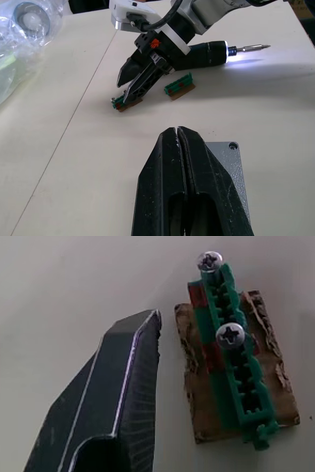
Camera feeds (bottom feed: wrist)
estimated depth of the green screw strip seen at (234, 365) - 9.7 centimeters
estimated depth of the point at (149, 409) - 7.9 centimeters
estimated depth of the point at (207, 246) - 12.7 centimeters
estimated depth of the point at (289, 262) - 12.0 centimeters
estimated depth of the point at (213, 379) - 10.1 centimeters
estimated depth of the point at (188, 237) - 13.0 centimeters
